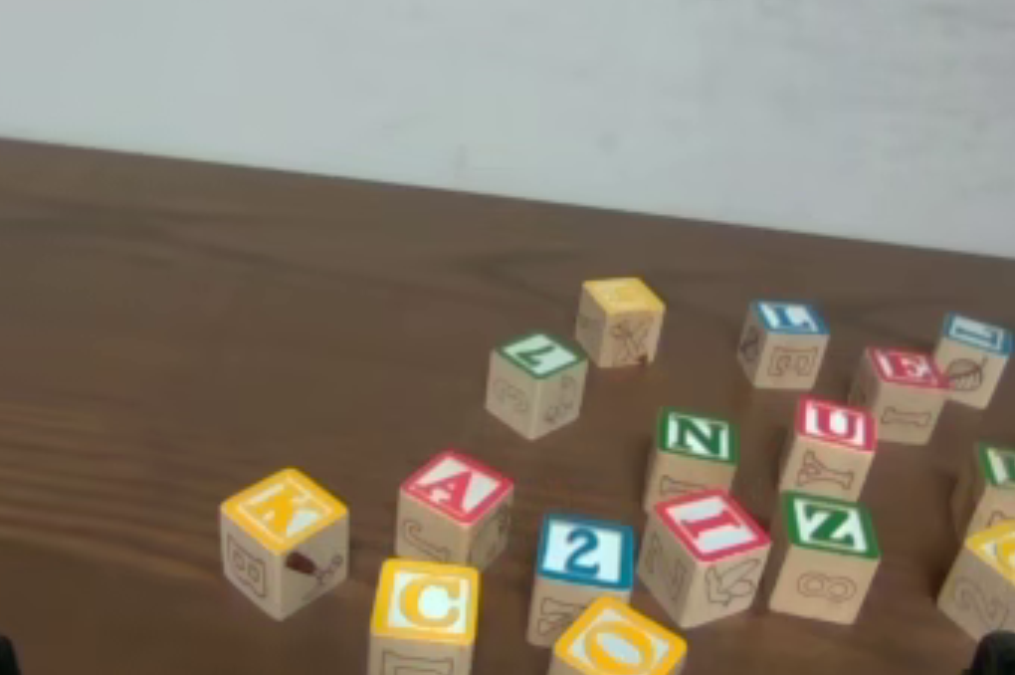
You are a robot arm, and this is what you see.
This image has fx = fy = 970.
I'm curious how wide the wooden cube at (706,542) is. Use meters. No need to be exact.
0.05
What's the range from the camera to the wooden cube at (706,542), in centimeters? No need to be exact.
31
